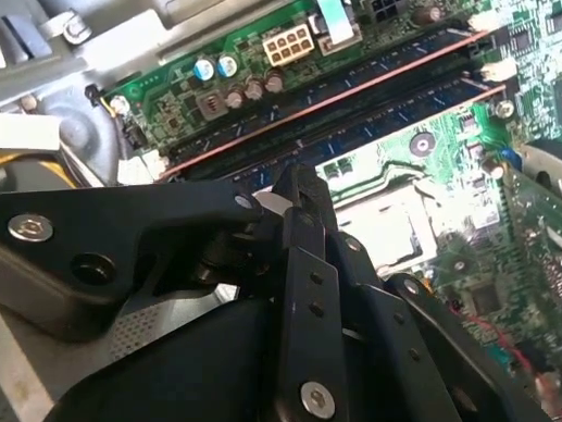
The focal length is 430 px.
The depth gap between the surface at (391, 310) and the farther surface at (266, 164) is 9.8 cm.
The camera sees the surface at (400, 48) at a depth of 17.4 cm.
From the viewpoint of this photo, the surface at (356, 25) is 16.8 cm away.
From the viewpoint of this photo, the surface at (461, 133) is 19.9 cm away.
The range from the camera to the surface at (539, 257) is 20.0 cm.
